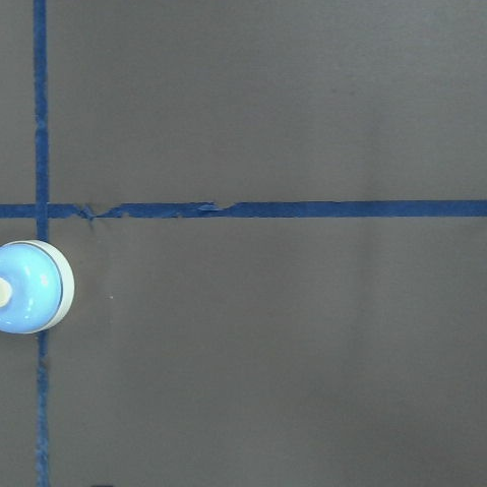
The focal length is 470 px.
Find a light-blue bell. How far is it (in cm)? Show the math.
Pixel: (23, 283)
Opposite edges: (22, 241), (22, 332)
Size in the image = 332 − 241 = 91 px
Actual size ≈ 6.0 cm
Distance = focal length × actual size / size in the image = 470 × 6.0 / 91 = 31.0 cm
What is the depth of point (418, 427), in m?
0.294
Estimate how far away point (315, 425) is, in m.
0.306
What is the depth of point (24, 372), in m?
0.342
